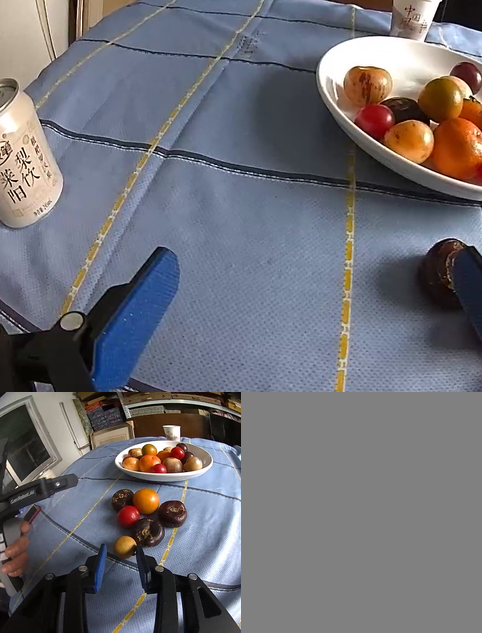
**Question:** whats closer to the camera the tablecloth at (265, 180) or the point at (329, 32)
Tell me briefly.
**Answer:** The tablecloth at (265, 180) is closer to the camera.

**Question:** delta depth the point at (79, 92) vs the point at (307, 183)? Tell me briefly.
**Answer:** Estimated 8.4 cm.

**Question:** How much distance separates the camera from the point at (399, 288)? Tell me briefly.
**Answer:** It's about 18.0 cm away.

